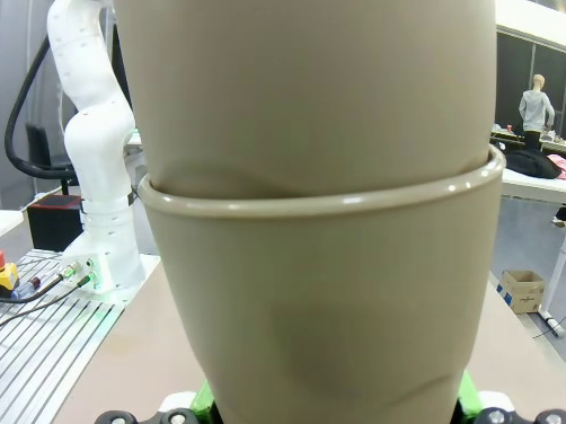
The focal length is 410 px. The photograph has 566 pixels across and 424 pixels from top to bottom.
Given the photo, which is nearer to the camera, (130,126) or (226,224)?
(226,224)

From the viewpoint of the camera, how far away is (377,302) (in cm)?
6.4

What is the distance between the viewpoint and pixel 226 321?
71 mm

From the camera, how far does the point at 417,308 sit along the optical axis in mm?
65

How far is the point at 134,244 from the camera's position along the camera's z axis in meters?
0.897

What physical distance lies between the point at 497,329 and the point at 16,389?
0.773m

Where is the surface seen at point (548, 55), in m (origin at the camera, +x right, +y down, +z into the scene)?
(4.220, -2.630, 5.253)

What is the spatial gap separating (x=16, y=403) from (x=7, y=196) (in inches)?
166.36

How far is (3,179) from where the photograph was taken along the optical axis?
3.673 metres

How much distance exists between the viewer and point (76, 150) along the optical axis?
73.5 centimetres

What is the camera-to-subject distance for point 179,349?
0.474m

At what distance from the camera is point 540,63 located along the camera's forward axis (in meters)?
5.343

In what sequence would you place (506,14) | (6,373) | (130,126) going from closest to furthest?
(6,373) → (130,126) → (506,14)

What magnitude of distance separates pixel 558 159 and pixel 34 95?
499.9 centimetres

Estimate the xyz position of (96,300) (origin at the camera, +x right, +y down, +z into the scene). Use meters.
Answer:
(-0.412, 0.187, 0.814)

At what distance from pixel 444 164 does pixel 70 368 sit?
28.40 inches

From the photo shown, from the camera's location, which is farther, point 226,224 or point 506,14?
point 506,14

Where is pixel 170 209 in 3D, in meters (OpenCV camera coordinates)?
(-0.019, -0.001, 0.066)

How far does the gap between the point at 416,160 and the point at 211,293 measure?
0.133ft

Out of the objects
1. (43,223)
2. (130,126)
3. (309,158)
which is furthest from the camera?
(43,223)

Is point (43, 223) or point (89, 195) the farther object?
point (43, 223)

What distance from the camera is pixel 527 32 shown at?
16.771ft
